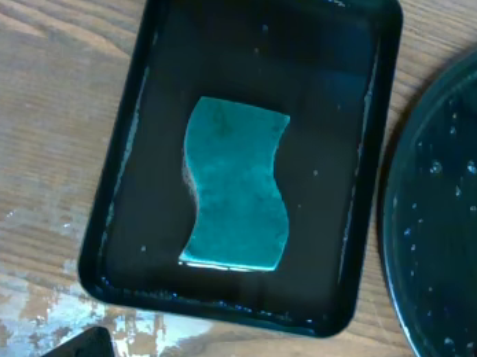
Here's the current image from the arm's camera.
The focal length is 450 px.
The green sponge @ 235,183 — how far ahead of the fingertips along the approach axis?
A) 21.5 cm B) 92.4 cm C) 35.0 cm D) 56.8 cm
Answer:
A) 21.5 cm
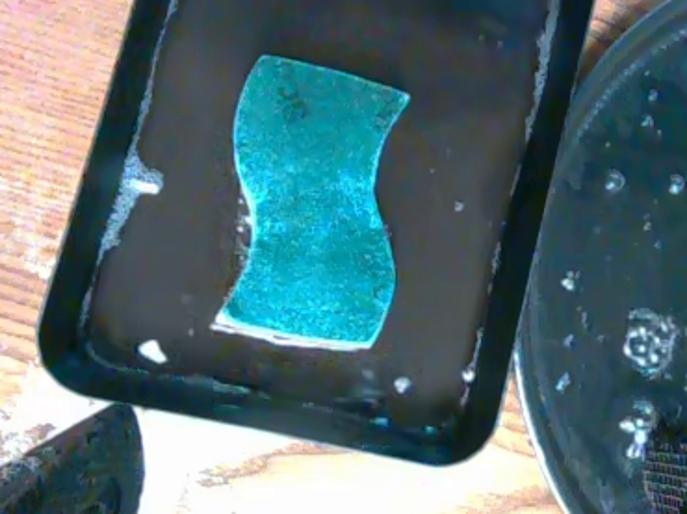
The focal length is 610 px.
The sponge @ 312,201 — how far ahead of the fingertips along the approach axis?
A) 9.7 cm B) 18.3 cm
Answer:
B) 18.3 cm
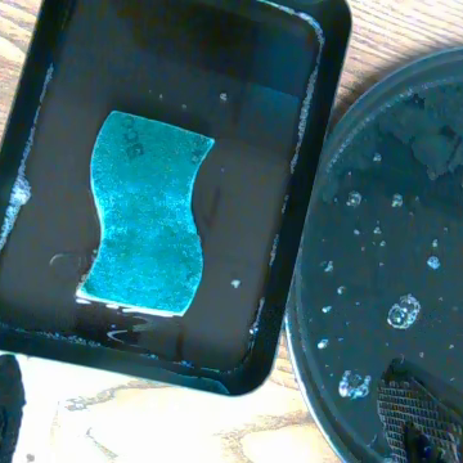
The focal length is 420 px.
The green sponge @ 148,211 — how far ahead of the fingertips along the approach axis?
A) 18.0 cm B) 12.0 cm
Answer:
A) 18.0 cm
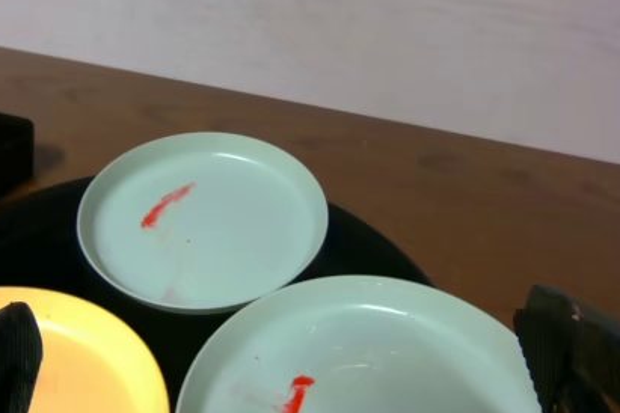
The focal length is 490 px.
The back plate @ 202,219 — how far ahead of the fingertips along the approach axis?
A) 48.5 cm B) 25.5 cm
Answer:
B) 25.5 cm
